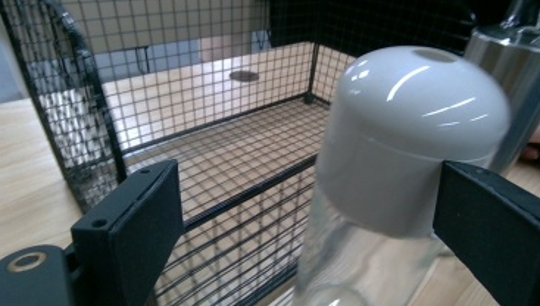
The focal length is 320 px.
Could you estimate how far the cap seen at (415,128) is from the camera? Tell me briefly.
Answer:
That's 97 mm.
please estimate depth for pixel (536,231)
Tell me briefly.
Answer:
57 mm from the camera.
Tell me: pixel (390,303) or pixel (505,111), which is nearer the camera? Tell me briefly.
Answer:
Should be pixel (505,111).
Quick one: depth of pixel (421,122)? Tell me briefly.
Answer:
I'd estimate 96 mm.
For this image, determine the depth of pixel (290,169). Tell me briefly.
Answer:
Close to 158 mm.
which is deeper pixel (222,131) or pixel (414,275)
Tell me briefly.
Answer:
It would be pixel (222,131).
